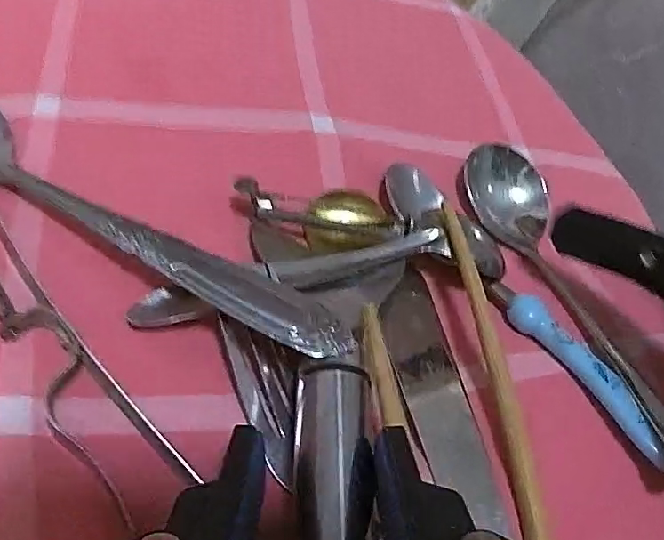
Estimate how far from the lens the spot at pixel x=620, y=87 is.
66.0 cm.

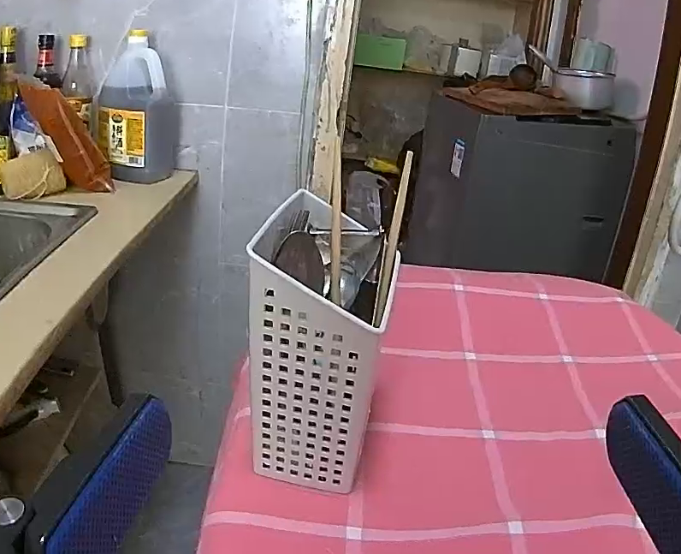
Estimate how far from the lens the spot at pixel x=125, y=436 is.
9.3 cm.

